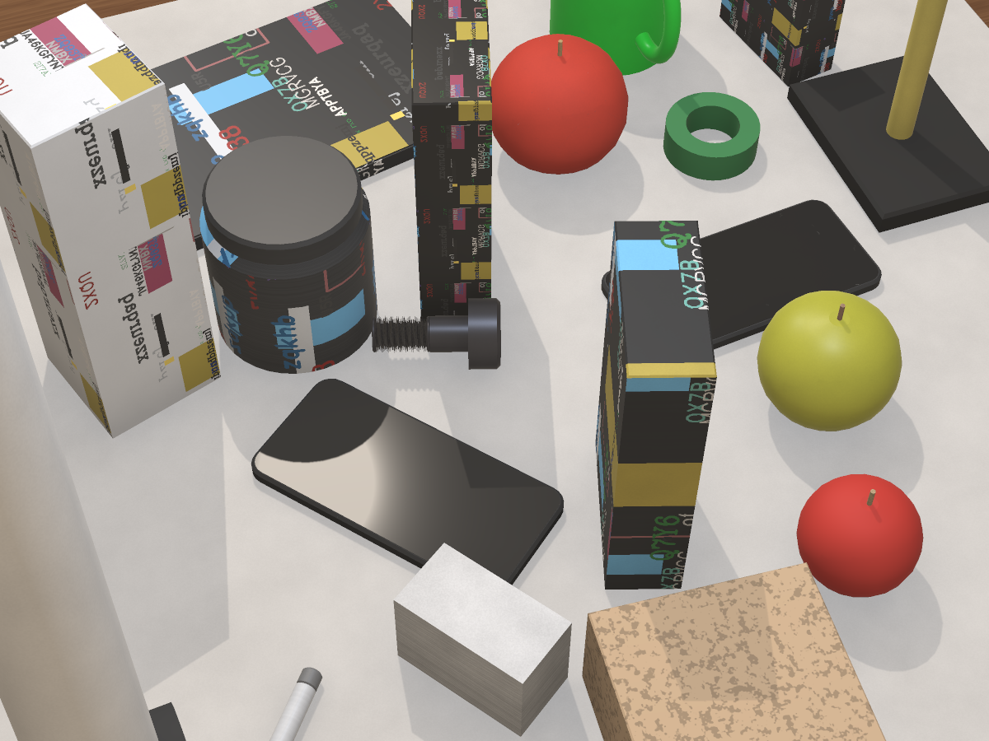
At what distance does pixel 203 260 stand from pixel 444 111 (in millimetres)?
220

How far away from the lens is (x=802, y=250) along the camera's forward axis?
3.212ft

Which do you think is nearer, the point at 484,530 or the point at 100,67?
the point at 100,67

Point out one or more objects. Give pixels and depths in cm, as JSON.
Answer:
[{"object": "bolt", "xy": [448, 333], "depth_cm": 91.6}, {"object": "phone", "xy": [405, 482], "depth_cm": 87.8}]

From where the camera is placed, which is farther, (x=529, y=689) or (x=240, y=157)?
(x=240, y=157)

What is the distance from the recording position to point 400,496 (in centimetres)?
87.3

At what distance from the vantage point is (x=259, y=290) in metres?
0.874

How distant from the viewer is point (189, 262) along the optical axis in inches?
33.61

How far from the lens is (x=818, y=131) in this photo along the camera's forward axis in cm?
103.6

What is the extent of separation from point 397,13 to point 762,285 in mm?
309

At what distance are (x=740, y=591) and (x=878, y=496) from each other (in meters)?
0.089

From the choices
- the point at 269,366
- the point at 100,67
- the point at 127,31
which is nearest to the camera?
the point at 100,67

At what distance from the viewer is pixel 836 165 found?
3.366ft

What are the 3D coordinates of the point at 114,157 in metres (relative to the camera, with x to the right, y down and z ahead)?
(-0.170, -0.095, 0.775)

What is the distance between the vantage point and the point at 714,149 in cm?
101.4

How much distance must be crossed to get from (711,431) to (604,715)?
0.618ft

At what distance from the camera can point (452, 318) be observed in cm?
92.1

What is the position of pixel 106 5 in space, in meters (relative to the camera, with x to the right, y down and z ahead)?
(-0.558, -0.526, 2.494)
